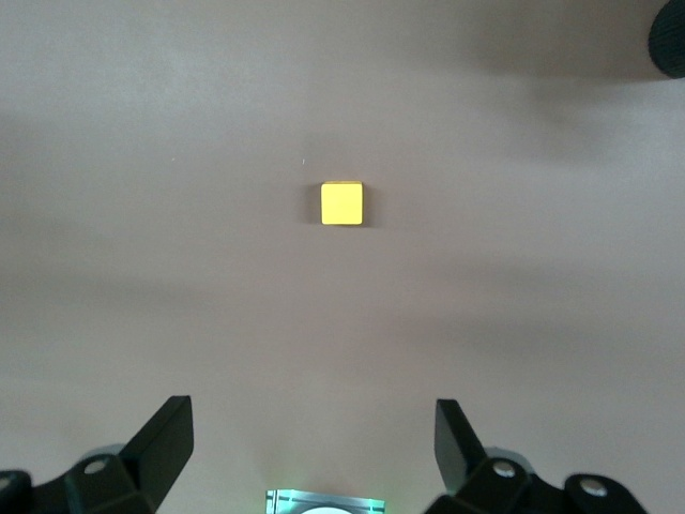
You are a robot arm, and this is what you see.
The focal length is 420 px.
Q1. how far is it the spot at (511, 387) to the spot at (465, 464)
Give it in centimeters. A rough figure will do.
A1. 56 cm.

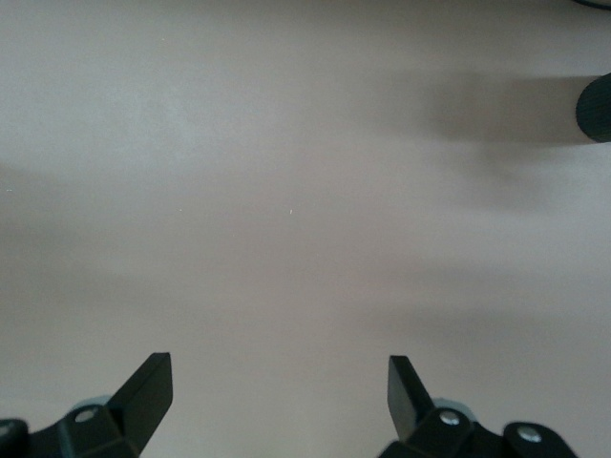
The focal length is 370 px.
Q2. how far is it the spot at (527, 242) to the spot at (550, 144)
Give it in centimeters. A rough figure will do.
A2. 15 cm.

